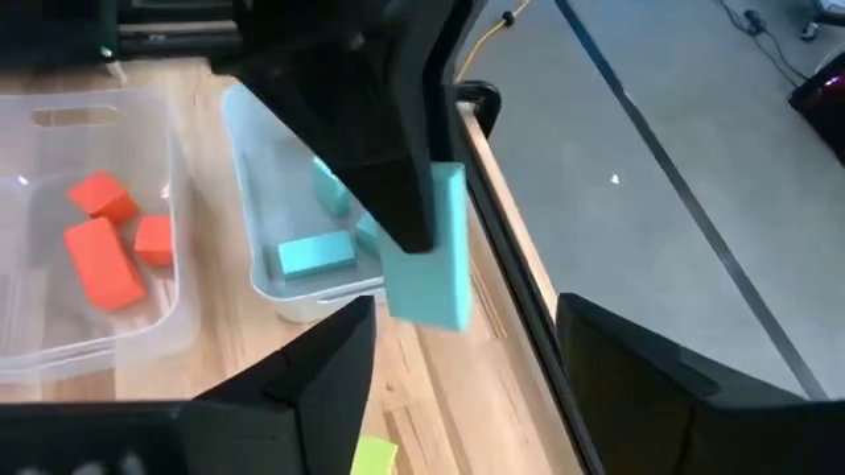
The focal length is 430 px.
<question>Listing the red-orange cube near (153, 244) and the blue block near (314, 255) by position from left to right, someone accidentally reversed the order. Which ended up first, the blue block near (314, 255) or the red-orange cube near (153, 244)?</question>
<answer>the blue block</answer>
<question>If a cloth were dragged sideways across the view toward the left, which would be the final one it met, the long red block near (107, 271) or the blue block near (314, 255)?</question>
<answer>the long red block</answer>
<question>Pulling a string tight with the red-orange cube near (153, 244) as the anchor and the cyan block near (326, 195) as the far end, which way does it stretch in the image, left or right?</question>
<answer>right</answer>
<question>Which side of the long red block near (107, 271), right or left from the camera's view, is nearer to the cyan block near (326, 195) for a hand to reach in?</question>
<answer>right</answer>
